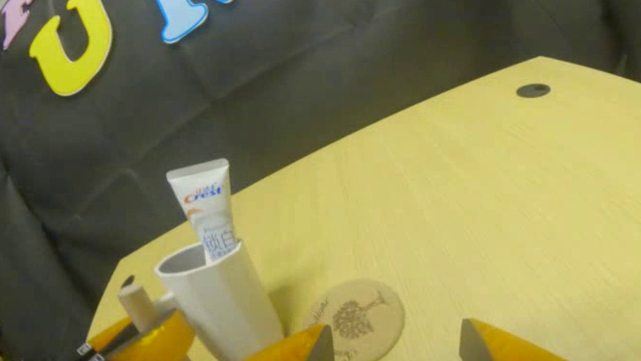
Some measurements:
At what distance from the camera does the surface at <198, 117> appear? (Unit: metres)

Maybe 0.593 m.

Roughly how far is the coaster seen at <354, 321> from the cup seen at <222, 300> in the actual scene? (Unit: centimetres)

Around 10.8 cm, point to point.

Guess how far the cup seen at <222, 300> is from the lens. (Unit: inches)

Estimated at 8.1 in.

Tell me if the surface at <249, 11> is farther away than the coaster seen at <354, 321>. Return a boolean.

true

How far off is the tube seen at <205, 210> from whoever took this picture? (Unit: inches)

Looks like 9.0 in.

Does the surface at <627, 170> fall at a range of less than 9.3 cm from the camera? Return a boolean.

false

